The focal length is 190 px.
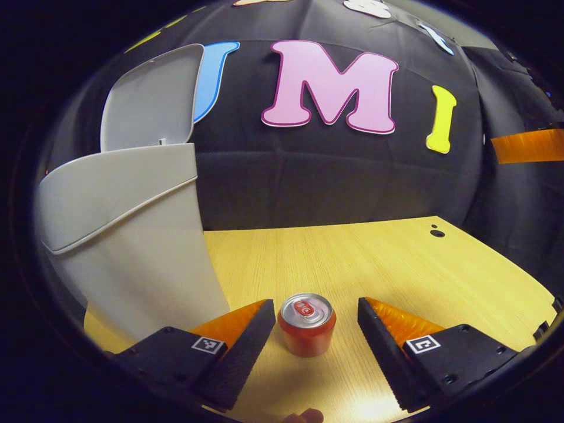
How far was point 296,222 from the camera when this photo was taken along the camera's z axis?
560mm

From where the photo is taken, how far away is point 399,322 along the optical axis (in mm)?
78

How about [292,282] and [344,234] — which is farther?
[344,234]

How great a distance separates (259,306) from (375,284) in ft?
0.976

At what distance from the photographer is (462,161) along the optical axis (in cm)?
44.3

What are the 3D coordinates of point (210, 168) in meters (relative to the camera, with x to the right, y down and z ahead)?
(-0.190, -0.123, 0.452)

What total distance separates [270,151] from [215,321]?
1.386ft

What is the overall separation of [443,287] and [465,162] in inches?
23.00

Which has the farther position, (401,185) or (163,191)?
(401,185)

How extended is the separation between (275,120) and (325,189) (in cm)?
25.1

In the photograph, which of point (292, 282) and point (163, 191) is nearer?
point (163, 191)

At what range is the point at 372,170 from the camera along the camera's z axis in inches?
18.53

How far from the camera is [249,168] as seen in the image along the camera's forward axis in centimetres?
46.3

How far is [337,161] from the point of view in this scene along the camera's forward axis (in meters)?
0.463

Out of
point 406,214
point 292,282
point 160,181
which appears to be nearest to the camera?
point 160,181

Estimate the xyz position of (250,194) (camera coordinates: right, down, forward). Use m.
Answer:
(-0.086, -0.053, 0.503)

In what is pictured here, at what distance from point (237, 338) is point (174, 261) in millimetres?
118

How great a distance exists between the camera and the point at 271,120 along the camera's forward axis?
394 millimetres

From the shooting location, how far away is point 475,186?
0.488 metres

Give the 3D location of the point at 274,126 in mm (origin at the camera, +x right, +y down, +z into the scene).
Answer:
(-25, -225, 402)

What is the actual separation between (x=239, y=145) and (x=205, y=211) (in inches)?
9.28

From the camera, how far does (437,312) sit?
0.679 feet

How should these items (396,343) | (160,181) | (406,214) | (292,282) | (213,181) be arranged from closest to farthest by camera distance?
(396,343) → (160,181) → (292,282) → (213,181) → (406,214)
